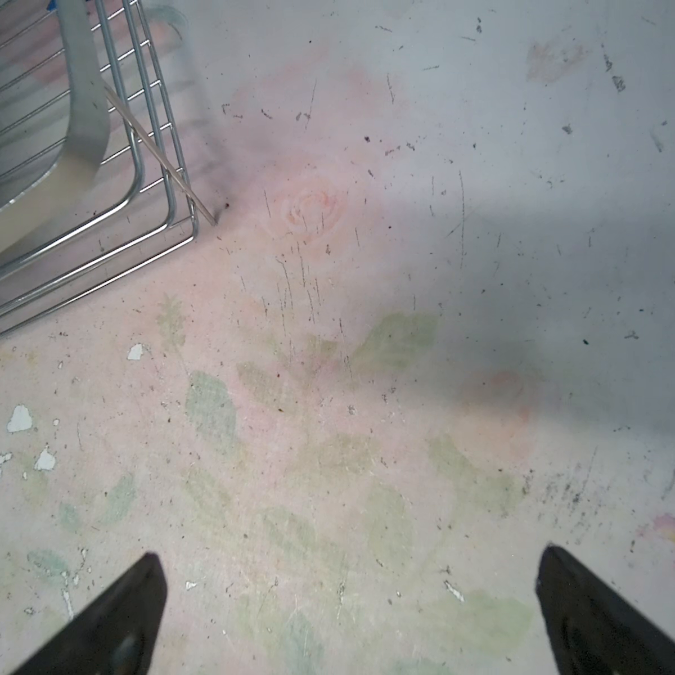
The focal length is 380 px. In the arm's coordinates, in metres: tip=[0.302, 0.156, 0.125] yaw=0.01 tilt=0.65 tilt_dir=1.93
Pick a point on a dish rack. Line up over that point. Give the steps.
Dish rack: at (13, 146)
Spot straight below the gripper: (396, 484)
Offset right in the picture ≈ -0.283 m
Offset up in the picture ≈ 0.222 m
Picture right, in the arm's axes = (cos(yaw), sin(yaw)) = (cos(0.01), sin(0.01)) = (1.000, 0.010)
Picture up, in the arm's axes = (-sin(yaw), cos(yaw)) = (-0.010, 1.000)
Move = offset right × picture right + offset up × picture up = -0.283 × (1.000, 0.010) + 0.222 × (-0.010, 1.000) = (-0.285, 0.219) m
Target = tip + move = (0.302, 0.156) + (-0.285, 0.219) = (0.017, 0.375) m
Distance to move = √((-0.285)² + 0.219²) = 0.359 m
Lined up to begin with (within 0.02 m)? 0.359 ≥ 0.02, so no
